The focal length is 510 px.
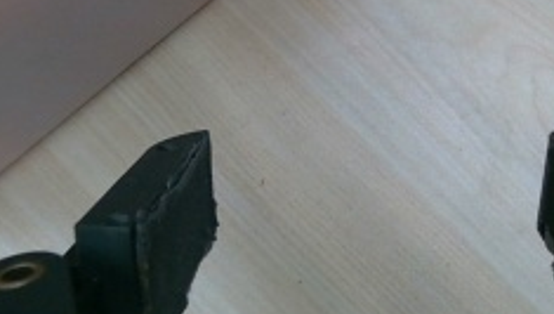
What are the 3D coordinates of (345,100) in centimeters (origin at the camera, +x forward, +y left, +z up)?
(18.8, -2.6, 2.1)

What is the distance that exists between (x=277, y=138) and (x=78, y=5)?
78 millimetres

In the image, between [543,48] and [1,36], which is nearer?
[1,36]

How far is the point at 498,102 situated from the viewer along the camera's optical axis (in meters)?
0.19

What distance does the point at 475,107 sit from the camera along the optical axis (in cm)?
18.6

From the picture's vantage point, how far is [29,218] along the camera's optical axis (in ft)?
0.60

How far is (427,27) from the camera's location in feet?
0.63

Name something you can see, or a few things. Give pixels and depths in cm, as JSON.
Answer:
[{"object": "pink box", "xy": [10, 3], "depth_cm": 12.0}, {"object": "table", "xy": [493, 27], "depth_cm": 19.1}]

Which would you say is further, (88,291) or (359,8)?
(359,8)

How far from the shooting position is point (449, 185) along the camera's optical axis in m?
0.18

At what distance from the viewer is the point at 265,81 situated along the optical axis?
0.621ft

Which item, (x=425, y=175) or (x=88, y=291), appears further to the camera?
(x=425, y=175)

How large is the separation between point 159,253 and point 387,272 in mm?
119

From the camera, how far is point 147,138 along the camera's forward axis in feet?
0.61

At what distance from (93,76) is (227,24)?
0.05m

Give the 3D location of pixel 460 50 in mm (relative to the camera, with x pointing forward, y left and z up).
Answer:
(190, -71, 41)

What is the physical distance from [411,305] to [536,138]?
7.8cm

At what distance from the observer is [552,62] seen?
188mm
